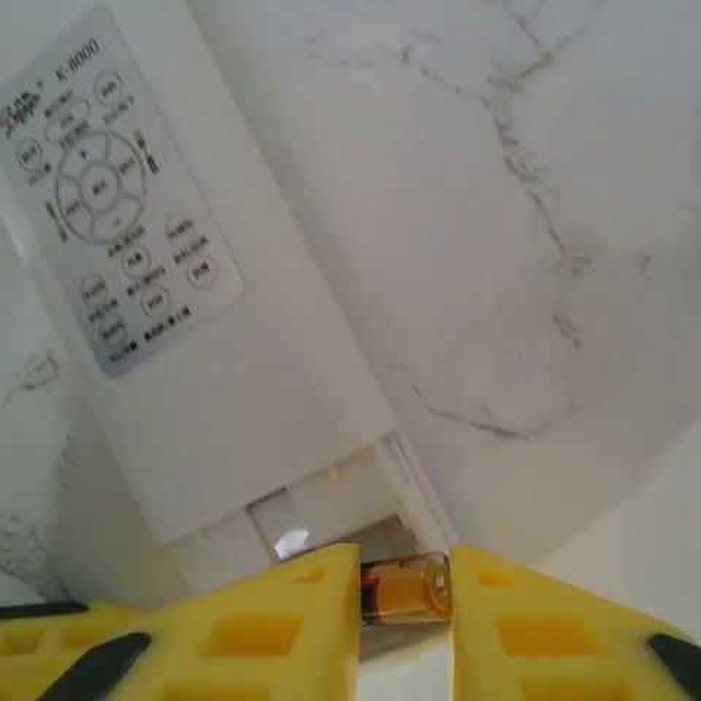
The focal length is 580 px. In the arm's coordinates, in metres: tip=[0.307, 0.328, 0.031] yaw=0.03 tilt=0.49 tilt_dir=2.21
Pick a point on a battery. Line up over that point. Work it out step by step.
Battery: at (405, 590)
Going straight down, the gripper lands at: (400, 577)
Gap right in the picture ≈ 0.003 m
Gap up in the picture ≈ 0.000 m
Picture right, in the arm's axes = (cos(yaw), sin(yaw)) = (cos(0.03), sin(0.03)) = (1.000, 0.030)
Picture up, in the arm's axes = (-sin(yaw), cos(yaw)) = (-0.030, 1.000)
Move = gap right × picture right + gap up × picture up = 0.003 × (1.000, 0.030) + 0.000 × (-0.030, 1.000) = (0.003, 0.000) m
New position = tip + move = (0.307, 0.328) + (0.003, 0.000) = (0.310, 0.328) m
Length of the move = √(0.003² + 0.000²) = 0.003 m
Lined up already (within 0.02 m)? 0.003 < 0.02, so yes
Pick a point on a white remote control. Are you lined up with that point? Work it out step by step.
White remote control: at (126, 230)
Going straight down, the gripper lands at: (400, 577)
Gap right in the picture ≈ -0.052 m
Gap up in the picture ≈ 0.059 m
Picture right, in the arm's axes = (cos(yaw), sin(yaw)) = (cos(0.03), sin(0.03)) = (1.000, 0.030)
Picture up, in the arm's axes = (-sin(yaw), cos(yaw)) = (-0.030, 1.000)
Move = gap right × picture right + gap up × picture up = -0.052 × (1.000, 0.030) + 0.059 × (-0.030, 1.000) = (-0.054, 0.057) m
New position = tip + move = (0.307, 0.328) + (-0.054, 0.057) = (0.253, 0.385) m
Length of the move = √((-0.054)² + 0.057²) = 0.079 m
Lined up (within 0.02 m)? 0.079 ≥ 0.02, so no
